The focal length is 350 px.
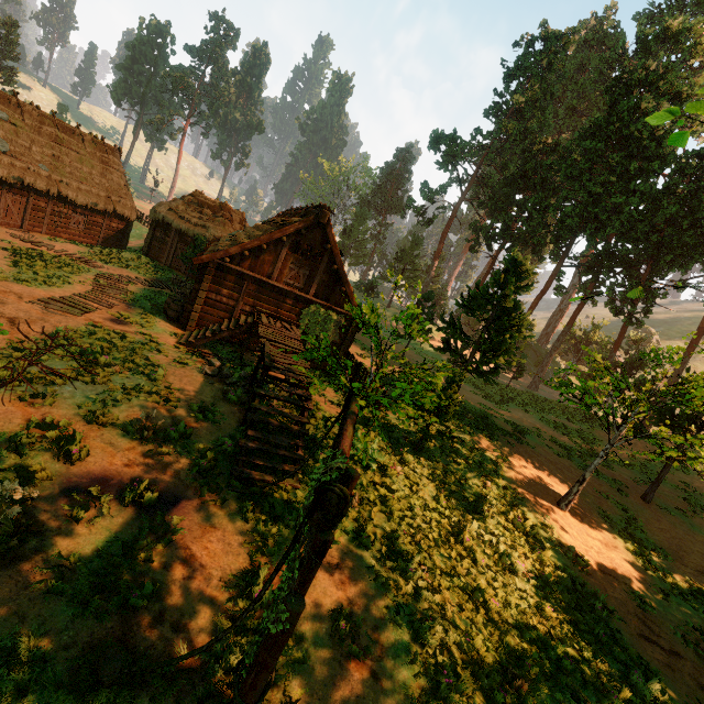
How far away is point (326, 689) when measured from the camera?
17.1 ft

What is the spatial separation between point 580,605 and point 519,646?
142 inches

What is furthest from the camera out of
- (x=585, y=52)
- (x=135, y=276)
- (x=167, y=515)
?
(x=585, y=52)

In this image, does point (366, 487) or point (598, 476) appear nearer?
point (366, 487)

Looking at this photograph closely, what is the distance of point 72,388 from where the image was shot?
910 centimetres

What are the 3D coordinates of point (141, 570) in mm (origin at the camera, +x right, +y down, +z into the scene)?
(-3492, 3620, 5836)

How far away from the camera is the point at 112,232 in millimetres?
29656

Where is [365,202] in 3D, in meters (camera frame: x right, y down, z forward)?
(2.24, -24.28, 57.34)

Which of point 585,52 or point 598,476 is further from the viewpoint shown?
point 585,52

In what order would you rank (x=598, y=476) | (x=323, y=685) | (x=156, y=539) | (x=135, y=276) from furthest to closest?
(x=135, y=276), (x=598, y=476), (x=156, y=539), (x=323, y=685)

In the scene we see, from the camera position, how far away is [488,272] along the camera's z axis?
4128 cm

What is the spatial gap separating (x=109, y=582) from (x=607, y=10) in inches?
3403

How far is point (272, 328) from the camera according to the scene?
15.3 m

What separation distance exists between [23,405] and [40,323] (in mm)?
4658

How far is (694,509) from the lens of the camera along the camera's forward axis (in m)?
18.4

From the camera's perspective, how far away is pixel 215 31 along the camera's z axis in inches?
2522

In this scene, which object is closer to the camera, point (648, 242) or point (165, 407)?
point (165, 407)

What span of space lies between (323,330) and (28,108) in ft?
87.1

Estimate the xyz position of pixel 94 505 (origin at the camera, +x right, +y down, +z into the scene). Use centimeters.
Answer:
(-477, 284, 652)

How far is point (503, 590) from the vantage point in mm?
8695

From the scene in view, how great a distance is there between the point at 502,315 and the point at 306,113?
8224 cm

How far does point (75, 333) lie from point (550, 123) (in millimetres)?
48226

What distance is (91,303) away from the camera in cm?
1515
